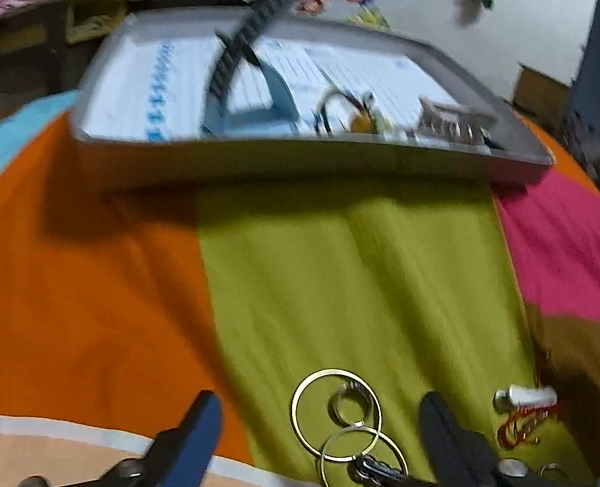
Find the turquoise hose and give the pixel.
not in the image
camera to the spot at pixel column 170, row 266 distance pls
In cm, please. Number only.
17.1
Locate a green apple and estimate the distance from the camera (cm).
green apple not visible
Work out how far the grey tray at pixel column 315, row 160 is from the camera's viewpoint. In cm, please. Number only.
18.8
